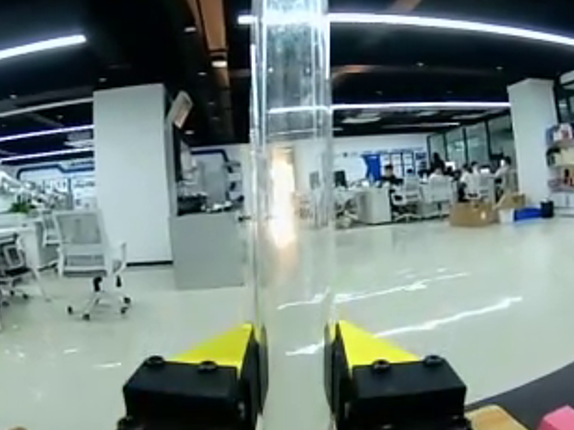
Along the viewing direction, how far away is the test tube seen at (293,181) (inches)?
About 3.8 inches from the camera.
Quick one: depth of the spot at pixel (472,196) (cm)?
Approximately 573.2 centimeters.
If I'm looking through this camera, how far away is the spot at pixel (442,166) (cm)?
571.4 centimeters, roughly.
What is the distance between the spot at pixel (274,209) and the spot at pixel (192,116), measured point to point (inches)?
Best guess: 235.8 inches.
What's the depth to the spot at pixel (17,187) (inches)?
Depth: 155.6 inches.
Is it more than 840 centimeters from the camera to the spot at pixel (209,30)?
No
